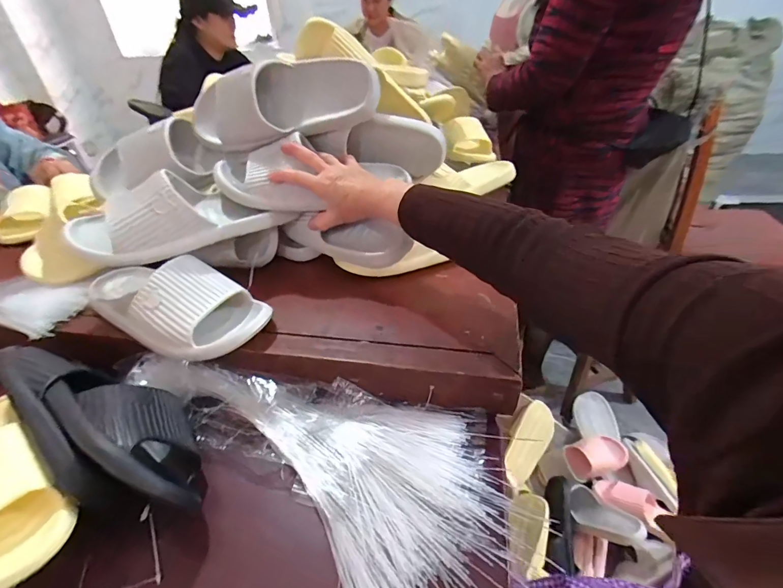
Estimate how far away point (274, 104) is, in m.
0.539
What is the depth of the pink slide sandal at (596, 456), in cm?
109.0
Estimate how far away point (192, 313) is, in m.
0.462
